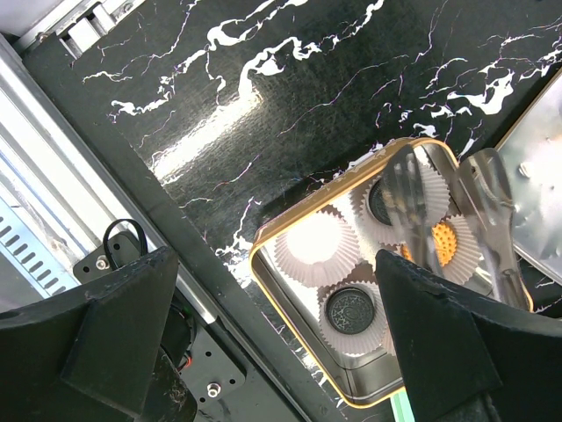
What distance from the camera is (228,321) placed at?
361 mm

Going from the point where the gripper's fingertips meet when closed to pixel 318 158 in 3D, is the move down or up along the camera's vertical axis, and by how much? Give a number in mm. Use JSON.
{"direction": "up", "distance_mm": 70}

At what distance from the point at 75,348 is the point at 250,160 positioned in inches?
9.82

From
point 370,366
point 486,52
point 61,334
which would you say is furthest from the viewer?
point 370,366

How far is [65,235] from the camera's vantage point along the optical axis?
1.075 ft

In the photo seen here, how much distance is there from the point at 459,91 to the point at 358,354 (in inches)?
10.63

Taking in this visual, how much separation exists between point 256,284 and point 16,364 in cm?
28.3

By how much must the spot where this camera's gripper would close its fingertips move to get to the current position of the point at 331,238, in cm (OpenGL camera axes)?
(4.7, -0.3, -16.7)

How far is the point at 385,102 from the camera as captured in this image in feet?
0.984

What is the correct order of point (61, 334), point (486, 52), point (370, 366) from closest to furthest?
1. point (61, 334)
2. point (486, 52)
3. point (370, 366)

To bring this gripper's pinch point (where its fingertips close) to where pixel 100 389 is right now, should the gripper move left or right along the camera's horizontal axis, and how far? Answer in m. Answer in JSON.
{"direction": "left", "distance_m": 0.045}

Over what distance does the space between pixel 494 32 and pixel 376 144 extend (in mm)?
134

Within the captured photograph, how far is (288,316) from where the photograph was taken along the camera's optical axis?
0.976ft

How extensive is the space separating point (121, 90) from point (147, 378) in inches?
10.42

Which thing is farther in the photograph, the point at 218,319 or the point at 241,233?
the point at 218,319

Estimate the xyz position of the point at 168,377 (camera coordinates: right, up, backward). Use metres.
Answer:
(-0.079, -0.112, -0.234)

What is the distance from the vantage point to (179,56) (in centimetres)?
29.4

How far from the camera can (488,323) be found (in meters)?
0.075

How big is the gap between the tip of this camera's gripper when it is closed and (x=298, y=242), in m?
0.160

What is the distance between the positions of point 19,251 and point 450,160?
1.311ft

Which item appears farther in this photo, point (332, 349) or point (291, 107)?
point (332, 349)

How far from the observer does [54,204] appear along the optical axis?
0.321 metres

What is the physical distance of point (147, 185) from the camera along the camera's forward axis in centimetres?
33.3

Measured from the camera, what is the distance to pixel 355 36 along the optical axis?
0.289 meters

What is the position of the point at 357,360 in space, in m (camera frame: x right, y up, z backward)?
(0.078, -0.152, -0.354)

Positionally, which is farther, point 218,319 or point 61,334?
point 218,319

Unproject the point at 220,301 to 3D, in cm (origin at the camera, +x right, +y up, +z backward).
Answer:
(-6.5, -9.2, -36.1)
